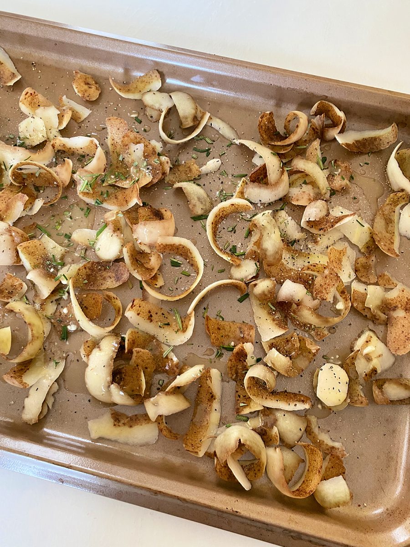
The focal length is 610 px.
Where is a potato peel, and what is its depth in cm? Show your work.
Position in the image: (368, 139)
Opposite edges: (339, 142), (397, 136)
Apparent size = √((397 − 339)² + (142 − 136)²) = 58 px
Physical size ≈ 5.4 cm
Distance from the camera = focal length × physical size / apparent size = 610 × 5.4 / 58 = 56.8 cm
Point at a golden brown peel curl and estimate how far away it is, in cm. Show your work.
Position in the image: (205, 413)
Opposite edges: (195, 455), (215, 368)
Apparent size = √((215 − 195)² + (455 − 368)²) = 89 px
Physical size ≈ 7.5 cm
Distance from the camera = focal length × physical size / apparent size = 610 × 7.5 / 89 = 51.4 cm
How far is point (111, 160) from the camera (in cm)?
56.7
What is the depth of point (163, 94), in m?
0.568
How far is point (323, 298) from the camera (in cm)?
53.3
